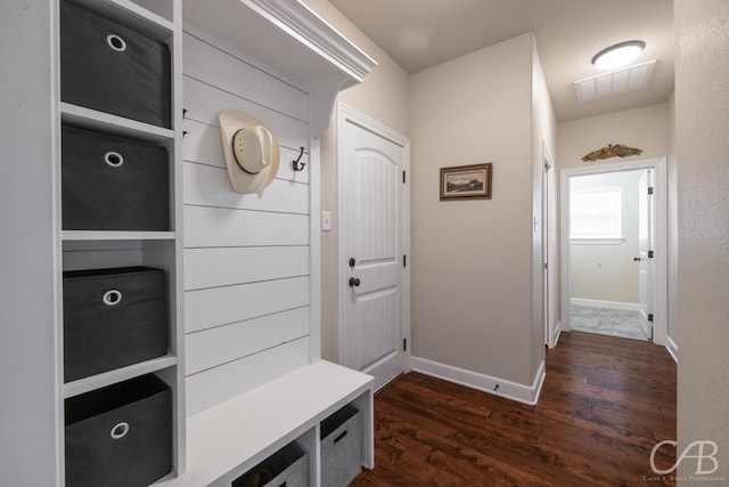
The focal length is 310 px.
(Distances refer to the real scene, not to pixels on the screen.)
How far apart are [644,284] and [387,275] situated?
143 inches

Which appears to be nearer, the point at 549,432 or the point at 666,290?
the point at 549,432

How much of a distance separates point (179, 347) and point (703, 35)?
5.90 ft

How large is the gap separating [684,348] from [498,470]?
3.36 feet

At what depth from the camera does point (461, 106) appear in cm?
247

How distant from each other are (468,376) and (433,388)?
302 mm

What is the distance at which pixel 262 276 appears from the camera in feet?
4.81

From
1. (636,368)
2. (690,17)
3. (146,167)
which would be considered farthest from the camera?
(636,368)

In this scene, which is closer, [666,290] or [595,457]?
[595,457]

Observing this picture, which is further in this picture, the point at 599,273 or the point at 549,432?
the point at 599,273

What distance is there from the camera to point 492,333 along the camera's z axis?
93.1 inches

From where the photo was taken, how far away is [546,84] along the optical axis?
2.94 metres

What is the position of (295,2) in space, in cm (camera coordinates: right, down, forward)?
(-25, -88, 113)

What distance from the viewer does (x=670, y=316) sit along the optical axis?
3.28m

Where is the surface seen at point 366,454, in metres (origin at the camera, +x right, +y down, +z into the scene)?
(0.01, 1.08, 1.58)

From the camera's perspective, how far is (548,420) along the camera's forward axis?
2006mm

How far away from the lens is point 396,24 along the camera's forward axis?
2074mm

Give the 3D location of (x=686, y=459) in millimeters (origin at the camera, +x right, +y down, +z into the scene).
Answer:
(1108, 742, 1058)

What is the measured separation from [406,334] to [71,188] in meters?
2.43

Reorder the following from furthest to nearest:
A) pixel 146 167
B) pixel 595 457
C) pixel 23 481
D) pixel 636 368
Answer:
pixel 636 368, pixel 595 457, pixel 146 167, pixel 23 481

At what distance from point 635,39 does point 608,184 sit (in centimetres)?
369

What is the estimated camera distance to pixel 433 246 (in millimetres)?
2639

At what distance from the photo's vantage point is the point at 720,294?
84 cm
